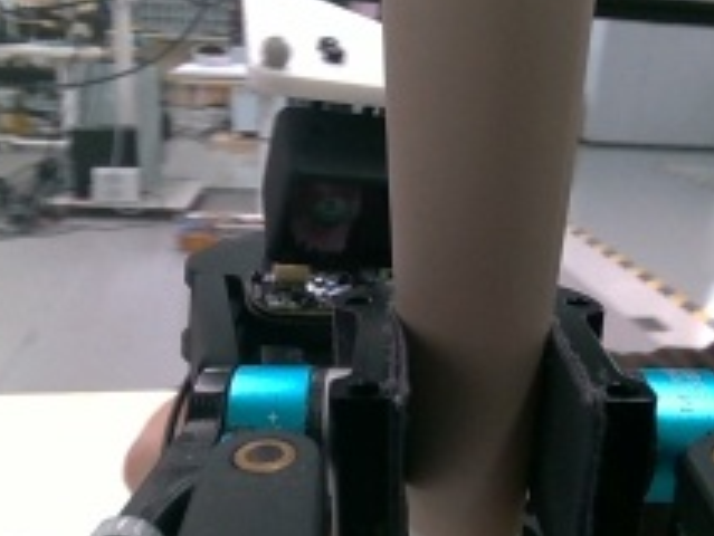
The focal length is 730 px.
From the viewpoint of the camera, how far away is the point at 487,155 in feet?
0.234

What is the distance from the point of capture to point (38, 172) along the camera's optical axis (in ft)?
10.761

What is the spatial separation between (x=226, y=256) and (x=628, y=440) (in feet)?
0.381

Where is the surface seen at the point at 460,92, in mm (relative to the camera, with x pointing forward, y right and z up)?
(69, 10, 17)

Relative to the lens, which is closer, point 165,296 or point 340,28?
point 340,28

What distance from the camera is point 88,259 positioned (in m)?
2.787

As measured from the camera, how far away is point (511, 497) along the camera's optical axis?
0.290 feet

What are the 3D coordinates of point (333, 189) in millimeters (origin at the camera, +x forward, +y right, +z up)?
(156, -5, 17)

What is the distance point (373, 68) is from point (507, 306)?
0.290 ft

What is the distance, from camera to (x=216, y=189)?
12.052ft

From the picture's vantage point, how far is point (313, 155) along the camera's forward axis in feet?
0.499

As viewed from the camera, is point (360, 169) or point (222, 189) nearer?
point (360, 169)

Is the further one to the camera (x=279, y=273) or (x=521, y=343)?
(x=279, y=273)

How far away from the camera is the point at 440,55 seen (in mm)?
68

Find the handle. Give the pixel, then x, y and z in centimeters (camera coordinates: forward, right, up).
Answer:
[487, 159], at (7.1, 1.3, 1.1)

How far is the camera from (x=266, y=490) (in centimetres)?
6.6

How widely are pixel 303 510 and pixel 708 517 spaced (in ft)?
0.124

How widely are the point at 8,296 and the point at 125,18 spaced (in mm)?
1761
